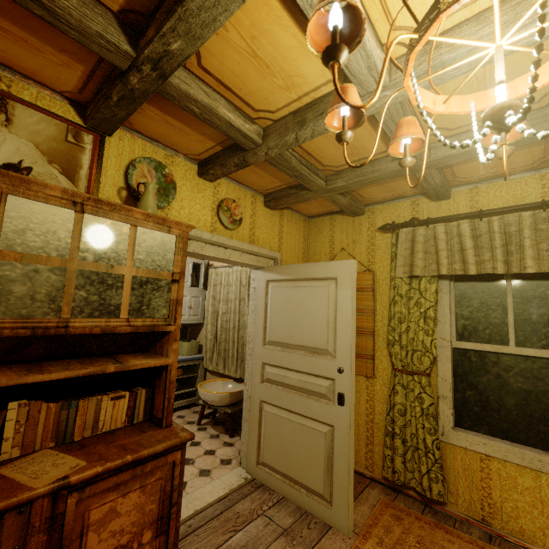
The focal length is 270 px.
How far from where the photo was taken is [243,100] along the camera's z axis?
166 cm

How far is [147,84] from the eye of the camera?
55.5 inches

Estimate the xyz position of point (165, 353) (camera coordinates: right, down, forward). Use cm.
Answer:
(-69, 50, 173)

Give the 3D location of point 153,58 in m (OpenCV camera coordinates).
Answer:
(-0.55, -0.99, 1.26)

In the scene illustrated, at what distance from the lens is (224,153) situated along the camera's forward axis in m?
2.18

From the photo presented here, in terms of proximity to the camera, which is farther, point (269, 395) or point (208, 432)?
point (208, 432)

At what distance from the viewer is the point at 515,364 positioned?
2.26 metres

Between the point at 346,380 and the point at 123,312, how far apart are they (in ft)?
5.55

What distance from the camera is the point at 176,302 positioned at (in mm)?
1700

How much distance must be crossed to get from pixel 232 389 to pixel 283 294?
7.17 ft

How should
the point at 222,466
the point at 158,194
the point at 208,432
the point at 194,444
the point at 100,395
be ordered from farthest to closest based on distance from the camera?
the point at 208,432 > the point at 194,444 > the point at 222,466 > the point at 158,194 > the point at 100,395

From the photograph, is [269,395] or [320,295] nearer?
[320,295]

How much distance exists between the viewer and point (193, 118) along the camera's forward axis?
6.05 feet

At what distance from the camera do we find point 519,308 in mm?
2289

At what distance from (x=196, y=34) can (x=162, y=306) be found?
4.38ft

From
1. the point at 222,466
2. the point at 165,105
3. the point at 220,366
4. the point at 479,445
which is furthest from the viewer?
the point at 220,366

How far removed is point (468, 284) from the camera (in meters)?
2.54

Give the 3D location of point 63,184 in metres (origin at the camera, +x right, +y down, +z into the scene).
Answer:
(-1.28, -0.55, 1.67)

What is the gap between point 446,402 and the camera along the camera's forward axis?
2449 mm

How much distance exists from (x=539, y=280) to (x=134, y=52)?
3143 mm

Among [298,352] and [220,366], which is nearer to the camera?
[298,352]

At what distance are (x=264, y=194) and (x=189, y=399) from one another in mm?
3518

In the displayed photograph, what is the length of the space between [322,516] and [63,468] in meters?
1.97
